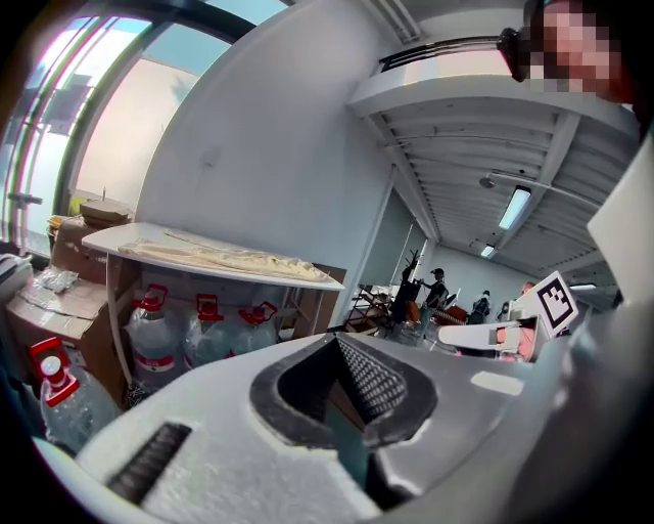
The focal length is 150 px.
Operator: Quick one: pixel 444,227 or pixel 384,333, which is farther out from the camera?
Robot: pixel 444,227
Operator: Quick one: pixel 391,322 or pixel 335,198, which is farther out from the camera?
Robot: pixel 391,322
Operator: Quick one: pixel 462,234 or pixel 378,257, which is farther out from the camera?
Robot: pixel 462,234
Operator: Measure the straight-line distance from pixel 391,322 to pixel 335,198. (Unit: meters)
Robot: roughly 2.80 m
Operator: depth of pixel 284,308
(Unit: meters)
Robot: roughly 0.99 m
